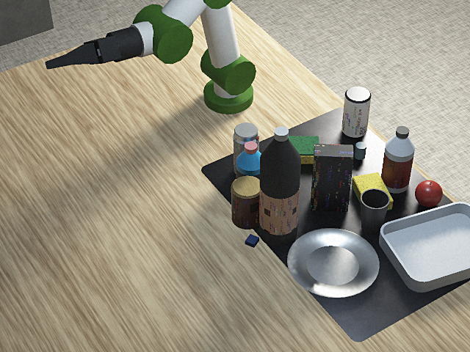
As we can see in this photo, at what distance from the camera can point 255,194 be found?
79.29 inches

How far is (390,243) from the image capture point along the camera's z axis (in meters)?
2.046

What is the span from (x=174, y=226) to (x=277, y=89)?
574mm

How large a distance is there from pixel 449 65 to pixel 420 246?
175.1cm

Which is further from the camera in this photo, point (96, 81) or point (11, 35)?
point (11, 35)

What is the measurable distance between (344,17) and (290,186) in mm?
2114

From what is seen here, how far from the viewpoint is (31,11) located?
3.729 m

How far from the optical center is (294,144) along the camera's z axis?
224.9 cm

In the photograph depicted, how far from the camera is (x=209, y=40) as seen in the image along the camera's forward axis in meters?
2.251

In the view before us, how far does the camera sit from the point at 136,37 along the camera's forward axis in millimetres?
2053

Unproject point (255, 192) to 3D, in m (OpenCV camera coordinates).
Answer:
(0.045, 0.037, 2.019)

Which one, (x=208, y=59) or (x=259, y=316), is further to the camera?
(x=208, y=59)

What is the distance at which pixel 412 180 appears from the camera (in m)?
2.198

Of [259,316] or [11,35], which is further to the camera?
[11,35]

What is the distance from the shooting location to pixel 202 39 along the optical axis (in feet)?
8.656

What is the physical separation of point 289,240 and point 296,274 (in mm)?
102

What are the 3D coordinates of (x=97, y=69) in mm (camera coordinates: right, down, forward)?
(-389, -302, 2541)
